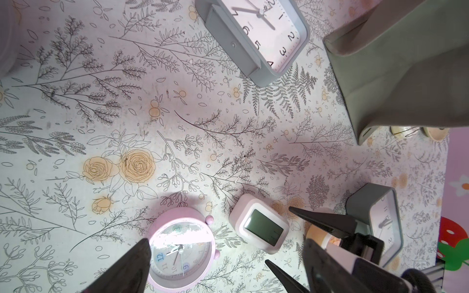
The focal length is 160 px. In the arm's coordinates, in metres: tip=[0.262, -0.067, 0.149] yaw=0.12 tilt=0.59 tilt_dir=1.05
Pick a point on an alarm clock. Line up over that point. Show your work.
Alarm clock: at (259, 29)
Going straight down, the gripper lands at: (192, 189)
Offset right in the image ~ 0.084 m
Offset up in the image ~ 0.201 m
Image right, in the arm's axes = (cos(yaw), sin(yaw)) = (cos(0.12), sin(0.12)) = (0.993, 0.120)
Image up, in the arm's axes = (-sin(yaw), cos(yaw)) = (-0.120, 0.993)
Move = offset right * image right + offset up * image up = 0.084 * (0.993, 0.120) + 0.201 * (-0.120, 0.993) = (0.059, 0.210) m
Target = tip + move = (0.262, -0.067) + (0.059, 0.210) = (0.321, 0.143) m
Distance to move = sqrt(0.059**2 + 0.210**2) = 0.218 m
Lined up already (within 0.02 m)? 0.218 >= 0.02, so no
